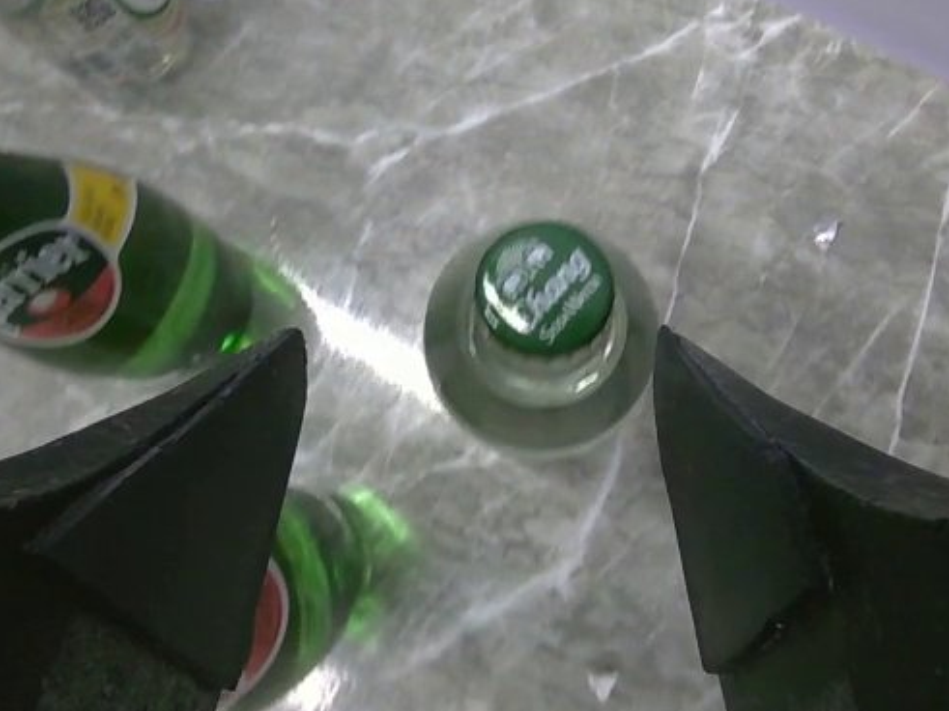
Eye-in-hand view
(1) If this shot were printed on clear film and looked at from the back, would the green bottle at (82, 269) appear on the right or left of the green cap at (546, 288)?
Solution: right
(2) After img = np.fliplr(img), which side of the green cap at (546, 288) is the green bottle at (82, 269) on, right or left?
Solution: right
